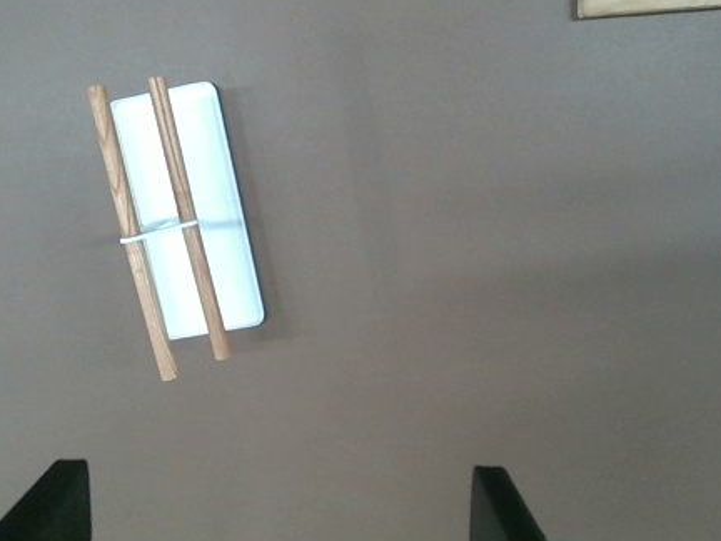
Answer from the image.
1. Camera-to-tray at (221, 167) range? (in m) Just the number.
0.612
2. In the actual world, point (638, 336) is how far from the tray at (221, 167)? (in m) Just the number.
0.441
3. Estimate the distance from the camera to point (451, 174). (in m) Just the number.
0.621
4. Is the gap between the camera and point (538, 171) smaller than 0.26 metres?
no
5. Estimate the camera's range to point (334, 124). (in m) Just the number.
0.610
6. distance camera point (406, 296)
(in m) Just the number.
0.645
